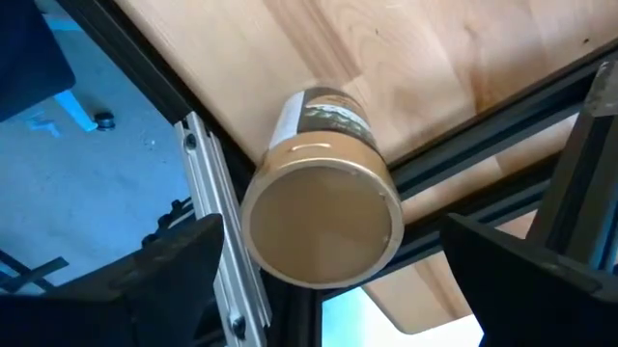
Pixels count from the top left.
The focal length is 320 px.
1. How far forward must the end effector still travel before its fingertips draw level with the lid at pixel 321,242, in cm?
1.4 cm.
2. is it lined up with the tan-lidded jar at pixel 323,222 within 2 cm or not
Yes.
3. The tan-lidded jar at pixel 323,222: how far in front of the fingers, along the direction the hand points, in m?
0.012 m.
